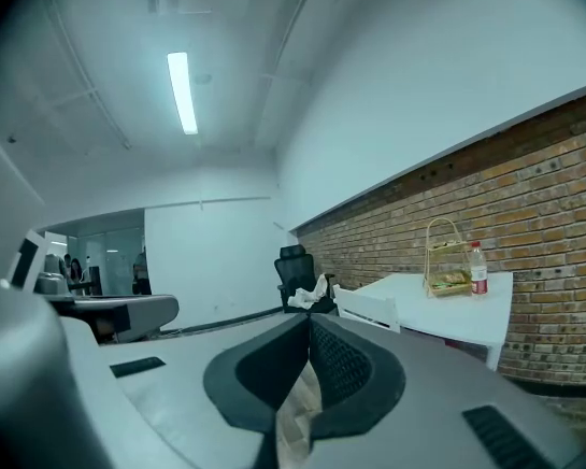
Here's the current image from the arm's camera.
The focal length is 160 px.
Input: Guess how far pixel 291,210 is from the lens.
(1) 5.64 m (2) 2.57 m (3) 1.17 m
Output: 2
Input: how far behind pixel 375,304, depth-wise, is pixel 253,91?
(1) 2.20 m (2) 1.23 m
Output: 2
Input: is pixel 316,175 nearer to camera compared to pixel 337,138
(1) No (2) Yes
Output: 1
